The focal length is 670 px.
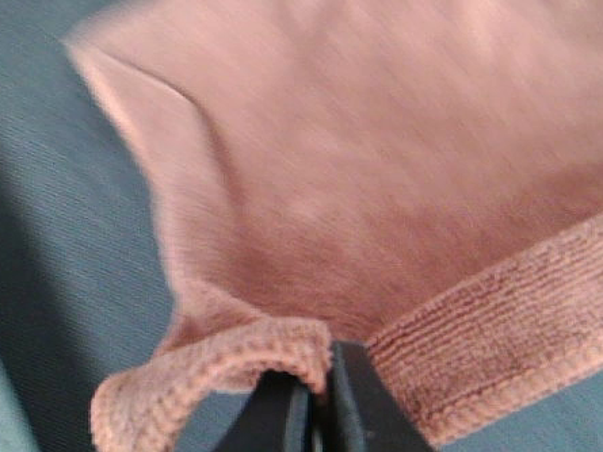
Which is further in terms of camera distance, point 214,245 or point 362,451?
point 214,245

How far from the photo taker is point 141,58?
0.322 metres

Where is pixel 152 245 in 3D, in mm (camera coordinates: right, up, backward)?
(-71, -9, -322)

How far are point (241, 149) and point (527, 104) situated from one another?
5.29 inches

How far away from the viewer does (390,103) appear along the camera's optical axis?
313mm

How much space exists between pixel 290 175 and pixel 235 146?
30 mm

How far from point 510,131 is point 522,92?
19 millimetres

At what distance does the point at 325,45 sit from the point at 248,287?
12.0cm

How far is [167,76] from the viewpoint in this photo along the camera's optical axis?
1.057 ft

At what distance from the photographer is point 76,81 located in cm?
32.2

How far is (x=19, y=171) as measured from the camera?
1.059 ft

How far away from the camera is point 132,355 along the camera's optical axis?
32.2cm

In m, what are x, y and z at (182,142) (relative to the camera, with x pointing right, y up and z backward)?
(-0.056, 0.040, -0.318)

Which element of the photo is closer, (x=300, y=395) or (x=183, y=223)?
(x=300, y=395)

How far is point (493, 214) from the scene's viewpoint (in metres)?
0.299

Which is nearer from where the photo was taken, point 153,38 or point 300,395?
point 300,395

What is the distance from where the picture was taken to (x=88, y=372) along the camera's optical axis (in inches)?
12.70

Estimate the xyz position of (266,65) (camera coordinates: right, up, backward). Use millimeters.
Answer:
(-17, 77, -319)

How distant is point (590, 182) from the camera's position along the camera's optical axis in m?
0.295

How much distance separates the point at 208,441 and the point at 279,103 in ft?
0.539

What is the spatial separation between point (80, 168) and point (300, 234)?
4.33 inches
